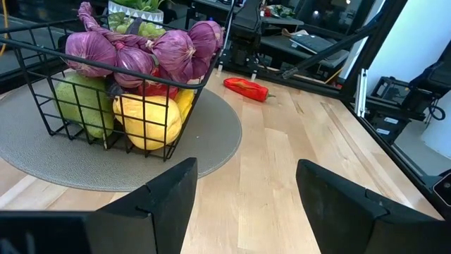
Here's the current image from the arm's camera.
Operator: The pale green fruit near (92, 116) is to the right of the end effector, true? Yes or no?
Robot: No
Operator: Measured only along the gripper's pointing direction, how far away from the fingertips is the pale green fruit near (92, 116) (cm)? Roughly is fine.
Robot: About 18 centimeters
Operator: Which way must you shift to be aligned with the yellow fruit near (146, 121): left or right?
Robot: Left
